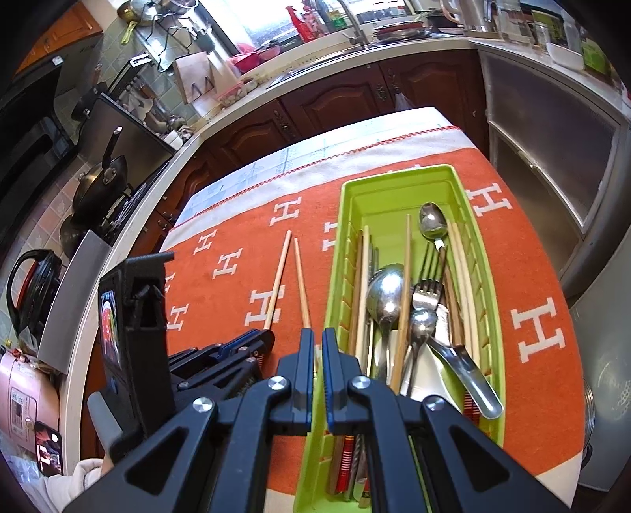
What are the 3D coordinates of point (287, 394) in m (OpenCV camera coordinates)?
(-0.010, 0.042, 0.075)

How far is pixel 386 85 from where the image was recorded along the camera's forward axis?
1.991 ft

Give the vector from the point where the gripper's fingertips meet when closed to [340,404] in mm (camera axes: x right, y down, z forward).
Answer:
(7, 8, -57)

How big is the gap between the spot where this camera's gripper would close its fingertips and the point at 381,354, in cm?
6.7

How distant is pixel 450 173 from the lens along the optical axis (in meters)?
0.20

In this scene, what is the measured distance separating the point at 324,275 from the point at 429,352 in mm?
132

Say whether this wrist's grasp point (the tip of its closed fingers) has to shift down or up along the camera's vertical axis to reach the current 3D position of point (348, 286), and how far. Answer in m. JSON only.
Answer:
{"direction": "up", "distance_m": 0.024}

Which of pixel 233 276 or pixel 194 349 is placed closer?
pixel 194 349

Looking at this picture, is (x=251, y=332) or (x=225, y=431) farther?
(x=251, y=332)

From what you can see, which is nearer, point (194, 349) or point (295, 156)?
point (194, 349)

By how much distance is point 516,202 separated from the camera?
0.615 ft

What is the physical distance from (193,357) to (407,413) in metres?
0.18

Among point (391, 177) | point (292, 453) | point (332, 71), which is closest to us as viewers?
point (292, 453)

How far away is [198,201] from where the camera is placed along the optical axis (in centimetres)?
55.5

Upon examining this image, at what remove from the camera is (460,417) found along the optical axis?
0.180 ft

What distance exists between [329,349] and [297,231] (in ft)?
0.72

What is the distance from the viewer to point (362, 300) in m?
0.20

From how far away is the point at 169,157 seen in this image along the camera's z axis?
760 mm

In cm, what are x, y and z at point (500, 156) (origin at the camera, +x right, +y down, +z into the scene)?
(70.4, -44.0, 64.5)

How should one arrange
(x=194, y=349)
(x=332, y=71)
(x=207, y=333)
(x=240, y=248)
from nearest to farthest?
1. (x=194, y=349)
2. (x=207, y=333)
3. (x=240, y=248)
4. (x=332, y=71)

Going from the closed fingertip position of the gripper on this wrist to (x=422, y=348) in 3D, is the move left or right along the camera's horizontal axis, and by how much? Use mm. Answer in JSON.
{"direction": "right", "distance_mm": 74}

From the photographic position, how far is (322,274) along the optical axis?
0.25 meters

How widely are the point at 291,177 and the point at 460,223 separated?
0.29 meters

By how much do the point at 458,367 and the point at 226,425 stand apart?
14.0 centimetres

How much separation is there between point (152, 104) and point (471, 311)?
4.232ft

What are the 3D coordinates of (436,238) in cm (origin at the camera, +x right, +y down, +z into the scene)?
(11.3, -3.2, 20.5)

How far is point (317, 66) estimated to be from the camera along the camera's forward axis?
0.62m
